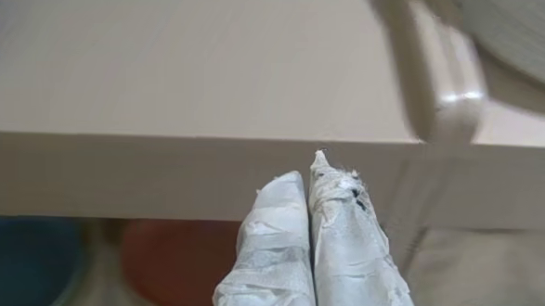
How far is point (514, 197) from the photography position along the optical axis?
393 millimetres

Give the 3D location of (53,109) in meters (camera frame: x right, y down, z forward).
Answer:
(-0.127, -0.024, 0.348)

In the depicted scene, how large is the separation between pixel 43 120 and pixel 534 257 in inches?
20.62

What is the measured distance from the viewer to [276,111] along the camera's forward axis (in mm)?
361

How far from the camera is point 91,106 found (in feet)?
1.159

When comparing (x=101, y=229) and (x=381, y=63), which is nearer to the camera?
(x=381, y=63)

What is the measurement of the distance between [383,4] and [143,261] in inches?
17.32

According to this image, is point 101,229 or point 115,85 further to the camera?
point 101,229

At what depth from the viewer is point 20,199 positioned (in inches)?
15.09

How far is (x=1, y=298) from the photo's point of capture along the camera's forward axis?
69.8cm

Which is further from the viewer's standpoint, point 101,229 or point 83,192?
point 101,229

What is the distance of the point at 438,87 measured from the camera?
1.159 feet

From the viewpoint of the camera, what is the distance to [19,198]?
38.3cm

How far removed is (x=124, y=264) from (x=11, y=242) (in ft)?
0.536

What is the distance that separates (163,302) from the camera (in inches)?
26.73

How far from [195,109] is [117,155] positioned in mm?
53

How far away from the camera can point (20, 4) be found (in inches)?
16.13

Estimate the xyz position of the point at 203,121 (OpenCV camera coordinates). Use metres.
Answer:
(-0.040, -0.018, 0.351)

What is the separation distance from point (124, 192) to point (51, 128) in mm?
64

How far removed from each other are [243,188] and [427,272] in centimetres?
35.3

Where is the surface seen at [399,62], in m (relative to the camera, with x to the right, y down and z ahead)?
(0.083, -0.057, 0.399)
